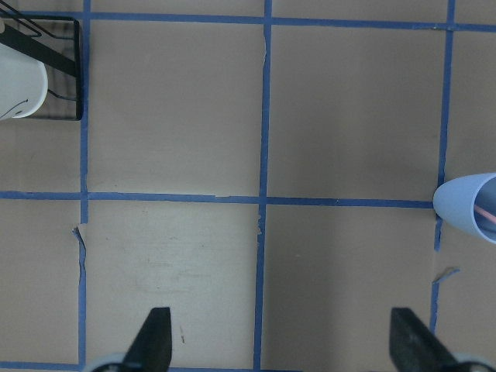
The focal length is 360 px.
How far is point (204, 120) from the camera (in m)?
0.479
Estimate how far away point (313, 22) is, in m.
0.474
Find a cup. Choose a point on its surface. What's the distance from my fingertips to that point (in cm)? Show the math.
Where the fingertips would meet: pixel (277, 316), depth ≈ 16.0 cm
Cup: pixel (25, 79), depth ≈ 36.6 cm
Ahead = object depth − fingertip depth = 36.6 − 16.0 = 20.6 cm
Right of the fingertips ≈ -24.2 cm
Down from the fingertips ≈ -16.8 cm
Total distance = √(ahead² + right² + down²) = √(20.6² + (-24.2)² + (-16.8)²) = 35.9 cm
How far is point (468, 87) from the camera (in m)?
0.478
